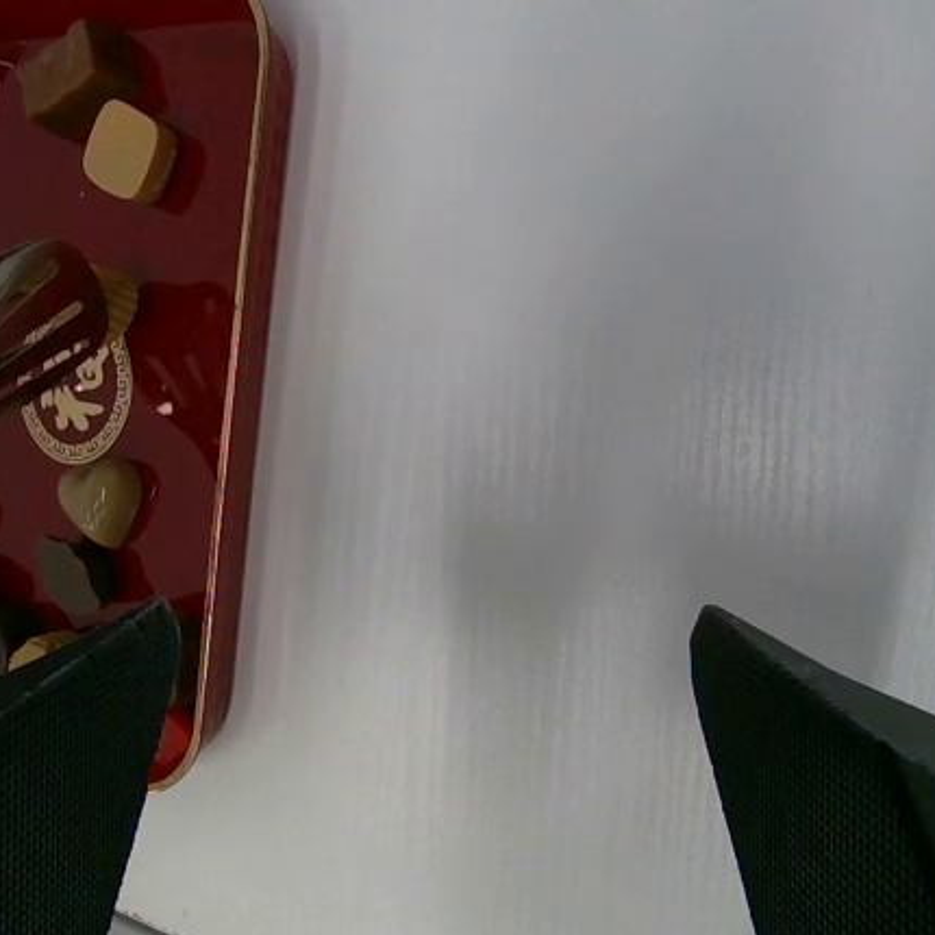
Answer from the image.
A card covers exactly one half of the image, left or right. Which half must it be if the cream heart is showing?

Right.

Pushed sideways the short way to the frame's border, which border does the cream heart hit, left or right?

Left.

